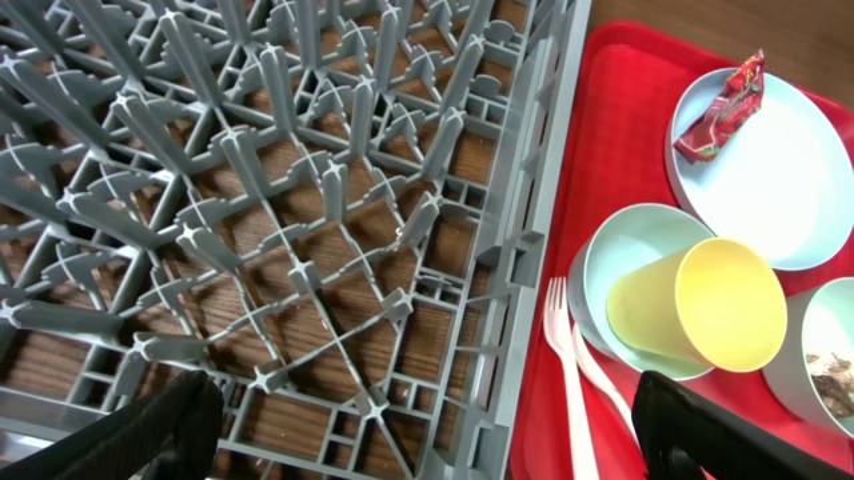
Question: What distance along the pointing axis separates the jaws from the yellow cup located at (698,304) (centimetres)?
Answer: 16.0 centimetres

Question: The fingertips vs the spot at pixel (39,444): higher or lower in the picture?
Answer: higher

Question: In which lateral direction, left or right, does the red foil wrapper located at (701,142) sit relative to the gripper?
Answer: right

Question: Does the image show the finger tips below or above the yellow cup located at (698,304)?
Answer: below

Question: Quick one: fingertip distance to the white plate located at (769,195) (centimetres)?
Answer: 42.6 centimetres

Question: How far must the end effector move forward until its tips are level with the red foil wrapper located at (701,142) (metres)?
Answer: 0.281 metres

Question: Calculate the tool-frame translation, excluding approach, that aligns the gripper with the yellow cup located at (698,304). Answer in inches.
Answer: right by 6.9 inches, down by 3.4 inches

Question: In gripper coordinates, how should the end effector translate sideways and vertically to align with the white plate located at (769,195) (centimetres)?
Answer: right by 30.5 centimetres, down by 5.9 centimetres

